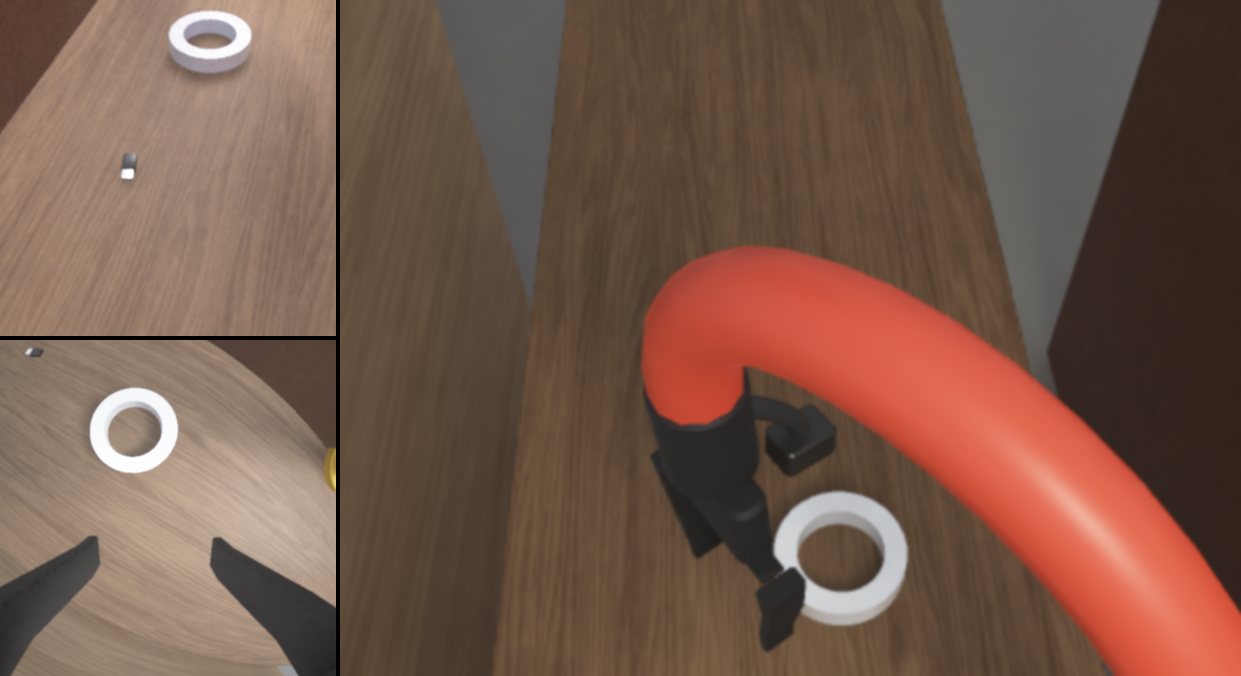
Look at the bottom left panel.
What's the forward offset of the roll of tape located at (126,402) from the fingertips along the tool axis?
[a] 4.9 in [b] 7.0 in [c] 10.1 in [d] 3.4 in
[a] 4.9 in
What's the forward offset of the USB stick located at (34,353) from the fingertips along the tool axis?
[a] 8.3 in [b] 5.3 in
[b] 5.3 in
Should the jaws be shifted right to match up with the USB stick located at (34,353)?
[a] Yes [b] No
[b] No
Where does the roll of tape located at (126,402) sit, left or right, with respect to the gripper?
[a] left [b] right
[a] left
